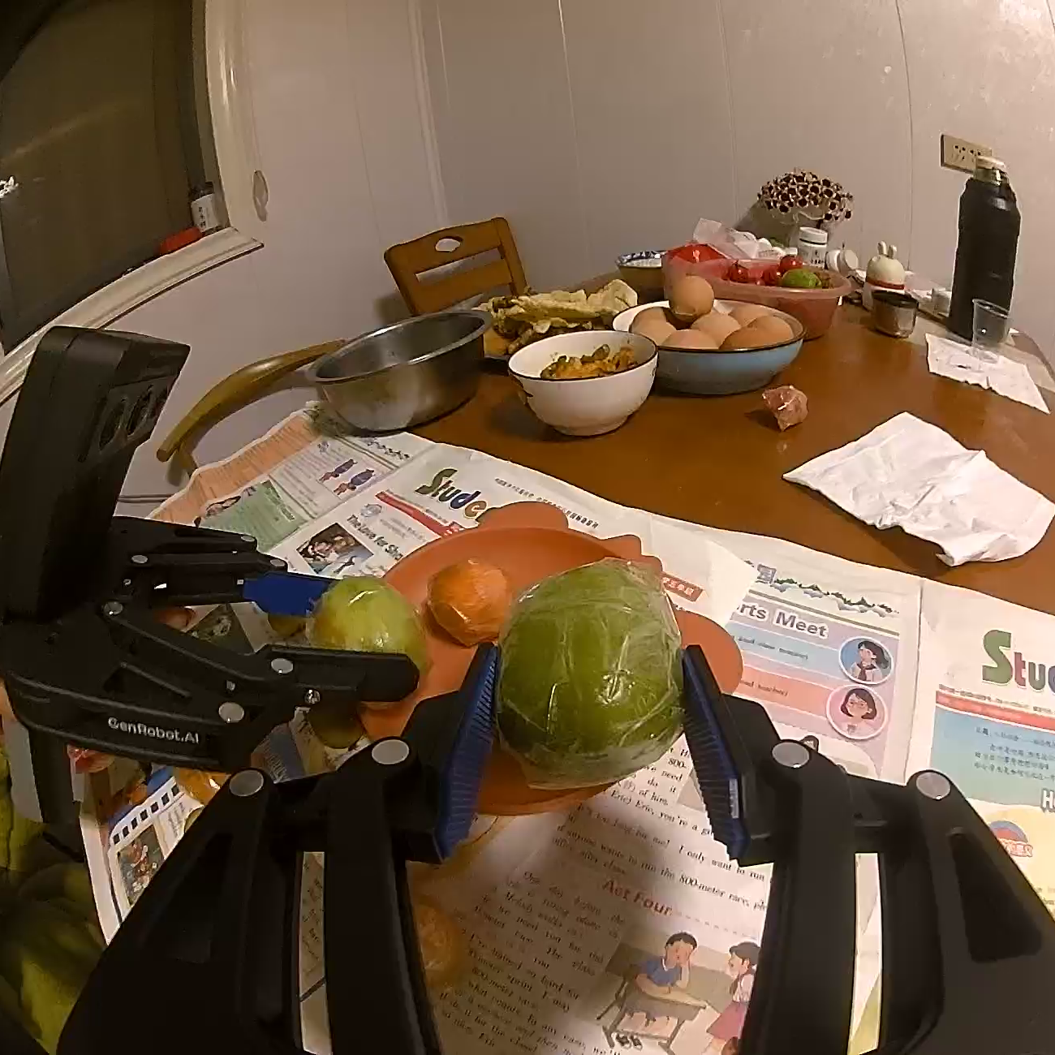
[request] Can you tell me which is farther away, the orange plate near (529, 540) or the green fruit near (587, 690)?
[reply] orange plate
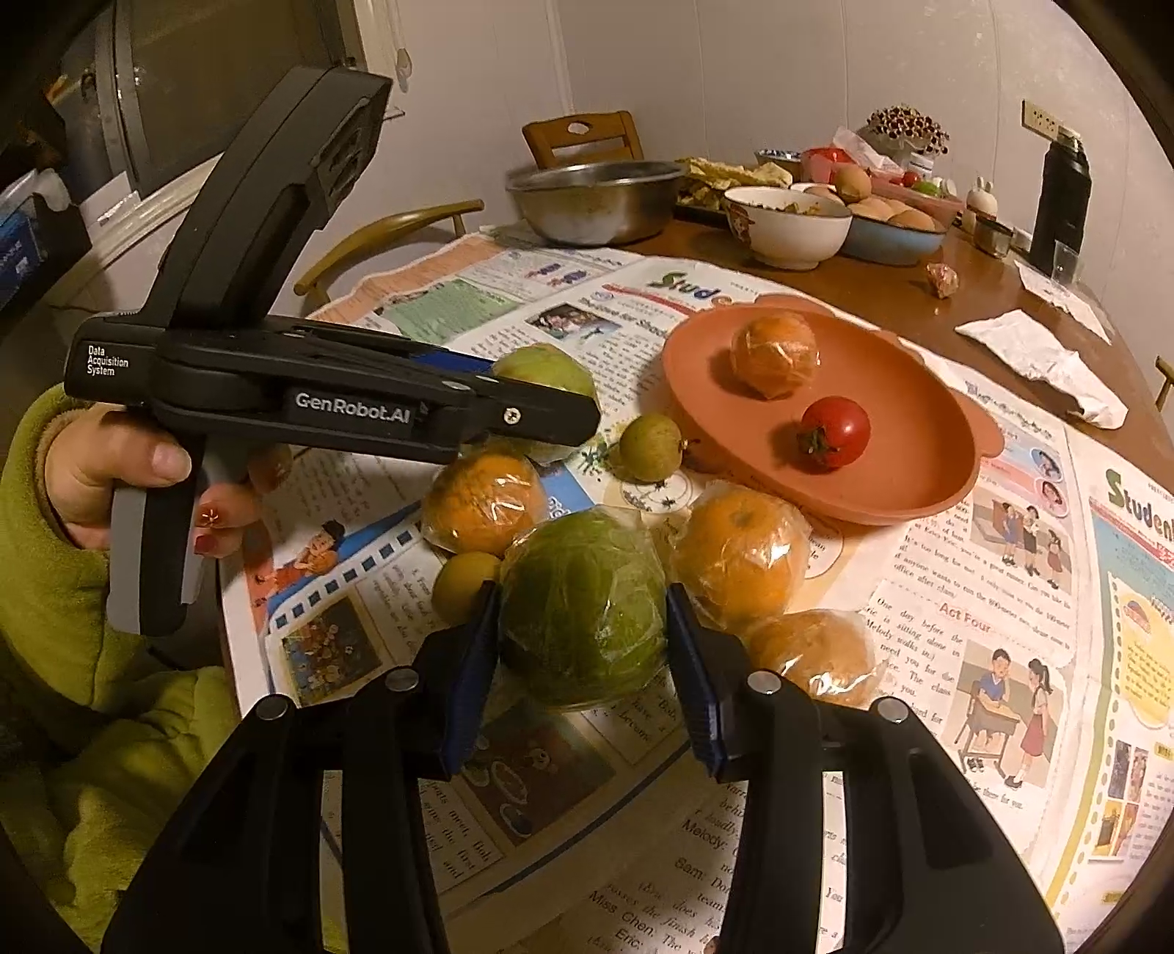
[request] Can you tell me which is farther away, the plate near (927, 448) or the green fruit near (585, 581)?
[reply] plate
